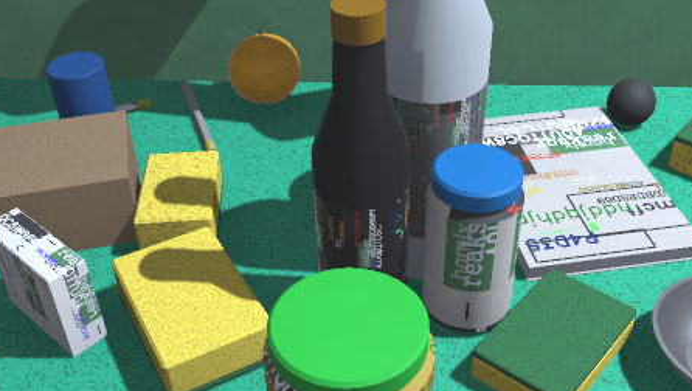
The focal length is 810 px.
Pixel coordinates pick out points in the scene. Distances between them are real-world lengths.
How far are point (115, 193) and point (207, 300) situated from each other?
0.131m

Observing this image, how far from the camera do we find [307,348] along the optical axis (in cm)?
37.2

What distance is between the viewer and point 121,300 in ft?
1.930

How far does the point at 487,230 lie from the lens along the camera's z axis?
492 millimetres

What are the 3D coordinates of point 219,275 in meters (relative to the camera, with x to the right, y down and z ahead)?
(-0.086, 0.054, 0.552)

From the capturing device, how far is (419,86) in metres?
0.499

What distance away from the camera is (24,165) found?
61.8cm

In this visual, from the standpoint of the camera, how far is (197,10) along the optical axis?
1180 mm

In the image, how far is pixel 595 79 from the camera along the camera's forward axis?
1.202m

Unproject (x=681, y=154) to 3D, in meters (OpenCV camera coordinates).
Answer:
(0.281, -0.034, 0.681)

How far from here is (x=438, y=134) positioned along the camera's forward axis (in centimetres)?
51.9

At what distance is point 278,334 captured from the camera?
1.243 feet

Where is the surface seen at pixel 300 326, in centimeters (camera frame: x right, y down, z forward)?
(-2.1, 6.2, 38.2)
